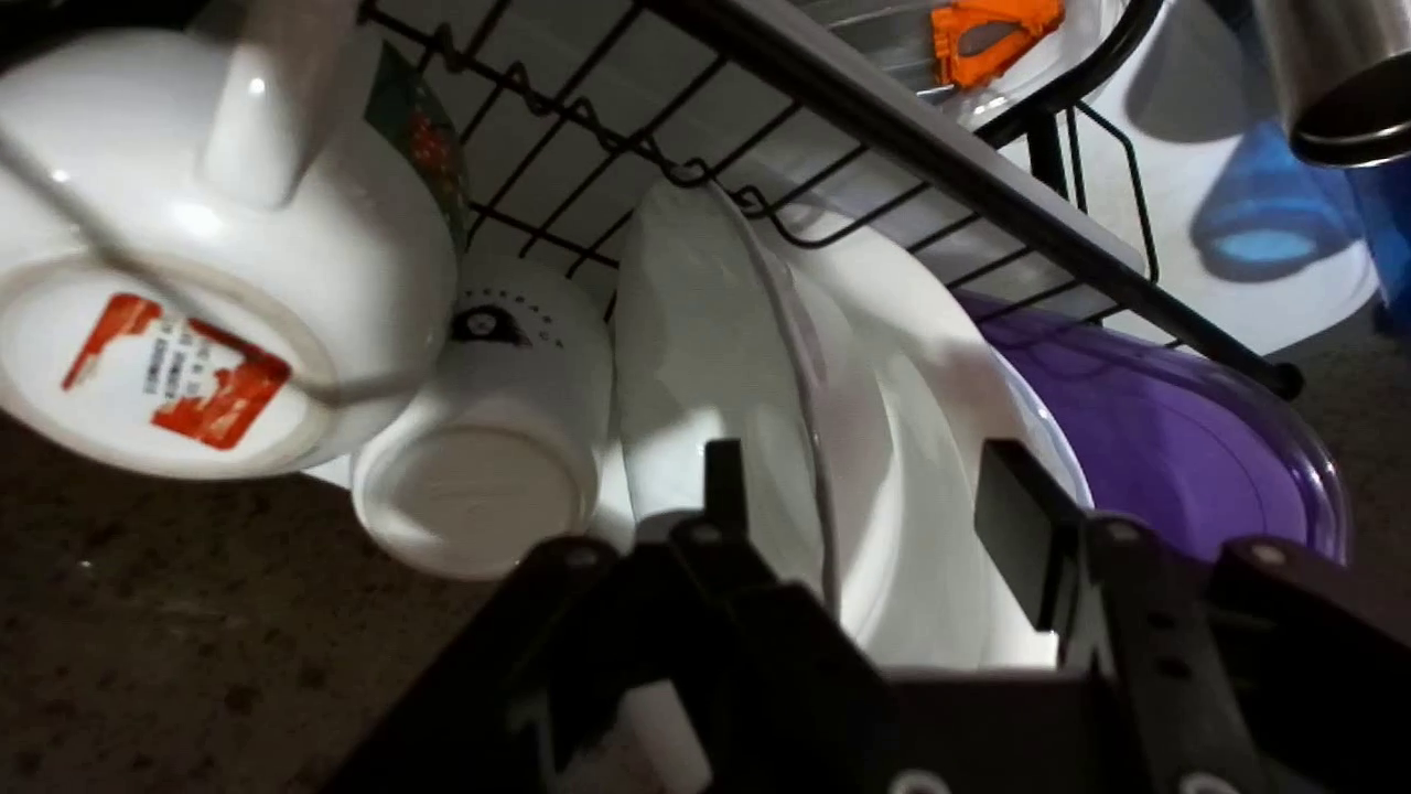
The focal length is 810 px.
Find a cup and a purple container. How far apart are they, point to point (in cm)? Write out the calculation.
Cup: at (477, 472), depth ~ 25.5 cm
Purple container: at (1203, 459), depth ~ 26.2 cm
Difference across the image ~ 23.3 cm
Depth difference = 26.2 - 25.5 = 0.7 cm
Total distance = sqrt(difference across the image**2 + depth difference**2) = sqrt(23.3**2 + 0.7**2) = 23.3 cm
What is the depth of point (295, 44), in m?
0.15
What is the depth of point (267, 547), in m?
0.32
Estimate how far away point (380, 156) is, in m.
0.19
